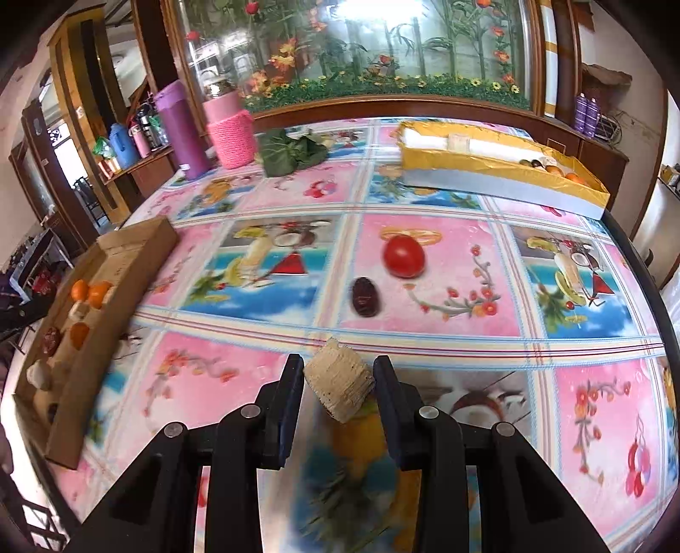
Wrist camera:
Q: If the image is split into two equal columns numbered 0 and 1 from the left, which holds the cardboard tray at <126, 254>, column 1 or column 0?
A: column 0
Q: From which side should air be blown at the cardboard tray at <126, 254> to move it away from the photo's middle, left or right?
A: right
